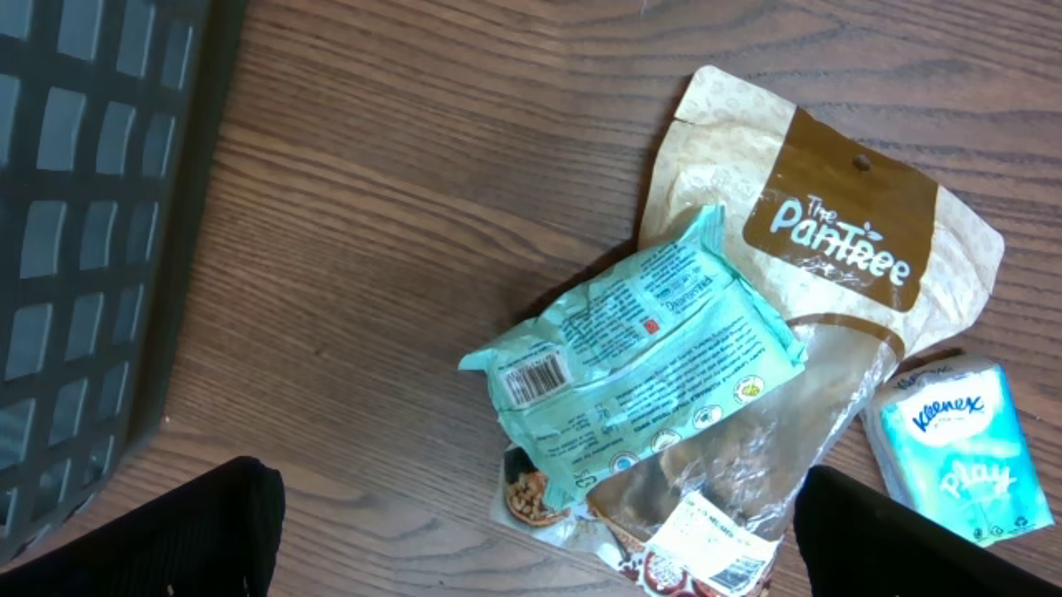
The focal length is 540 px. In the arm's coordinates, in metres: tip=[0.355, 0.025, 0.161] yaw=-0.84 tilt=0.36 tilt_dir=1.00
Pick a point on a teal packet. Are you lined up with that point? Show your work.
Teal packet: at (661, 345)
Where the gripper would land: (560, 345)
Offset right in the image ≈ 0.040 m
Offset up in the image ≈ 0.003 m
Image right, in the arm's axes = (cos(yaw), sin(yaw)) = (cos(-0.84), sin(-0.84)) = (0.667, -0.745)
Image up, in the arm's axes = (-sin(yaw), cos(yaw)) = (0.745, 0.667)
Move = offset right × image right + offset up × image up = 0.040 × (0.667, -0.745) + 0.003 × (0.745, 0.667) = (0.029, -0.028) m
Target = tip + move = (0.355, 0.025) + (0.029, -0.028) = (0.384, -0.003) m
Length of the move = √(0.029² + (-0.028)²) = 0.040 m
Lined up (within 0.02 m)? 0.040 ≥ 0.02, so no
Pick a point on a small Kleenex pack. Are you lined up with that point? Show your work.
Small Kleenex pack: at (949, 446)
Where the gripper would land: (560, 345)
Offset right in the image ≈ 0.162 m
Offset up in the image ≈ -0.038 m
Image right, in the arm's axes = (cos(yaw), sin(yaw)) = (cos(-0.84), sin(-0.84)) = (0.667, -0.745)
Image up, in the arm's axes = (-sin(yaw), cos(yaw)) = (0.745, 0.667)
Move = offset right × image right + offset up × image up = 0.162 × (0.667, -0.745) + (-0.038) × (0.745, 0.667) = (0.080, -0.146) m
Target = tip + move = (0.355, 0.025) + (0.080, -0.146) = (0.435, -0.121) m
Length of the move = √(0.080² + (-0.146)²) = 0.166 m
Lined up (within 0.02 m)? 0.166 ≥ 0.02, so no
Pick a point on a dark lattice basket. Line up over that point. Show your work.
Dark lattice basket: at (116, 65)
Where the gripper would land: (560, 345)
Offset right in the image ≈ -0.153 m
Offset up in the image ≈ 0.102 m
Image right, in the arm's axes = (cos(yaw), sin(yaw)) = (cos(-0.84), sin(-0.84)) = (0.667, -0.745)
Image up, in the arm's axes = (-sin(yaw), cos(yaw)) = (0.745, 0.667)
Move = offset right × image right + offset up × image up = -0.153 × (0.667, -0.745) + 0.102 × (0.745, 0.667) = (-0.026, 0.182) m
Target = tip + move = (0.355, 0.025) + (-0.026, 0.182) = (0.329, 0.207) m
Length of the move = √((-0.026)² + 0.182²) = 0.184 m
Lined up already (within 0.02 m)? 0.184 ≥ 0.02, so no
